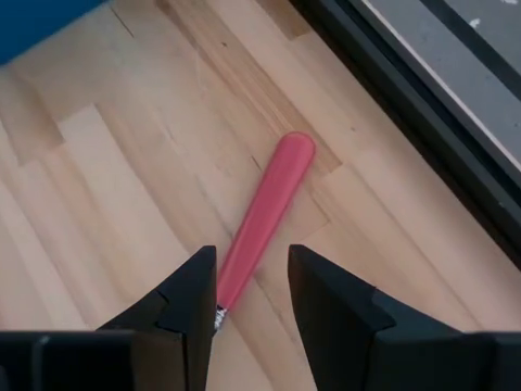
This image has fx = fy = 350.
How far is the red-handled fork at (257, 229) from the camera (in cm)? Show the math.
True span ≈ 1.6 cm
Opposite edges: (242, 222), (272, 237)
Span in the image = √((272 - 242)² + (237 - 222)²) = 34 px
Distance from the camera = focal length · true span / span in the image = 350 · 1.6 / 34 = 16.5 cm
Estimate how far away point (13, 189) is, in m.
0.181
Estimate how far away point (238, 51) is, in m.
0.203
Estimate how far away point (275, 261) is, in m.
0.170
